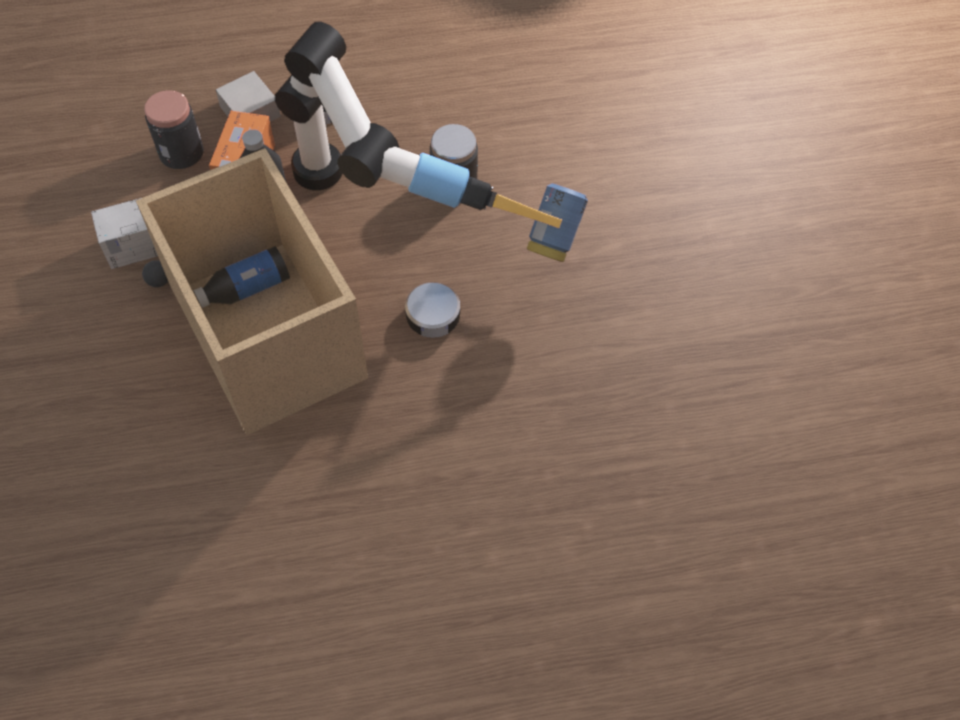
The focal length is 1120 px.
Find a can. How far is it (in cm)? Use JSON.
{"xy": [432, 309], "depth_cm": 172.7}
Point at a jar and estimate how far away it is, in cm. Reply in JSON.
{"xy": [173, 129], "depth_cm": 181.7}
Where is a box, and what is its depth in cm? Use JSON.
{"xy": [248, 97], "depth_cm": 192.8}
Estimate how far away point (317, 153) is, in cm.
182.8
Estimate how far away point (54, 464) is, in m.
1.629
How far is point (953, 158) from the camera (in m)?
1.932
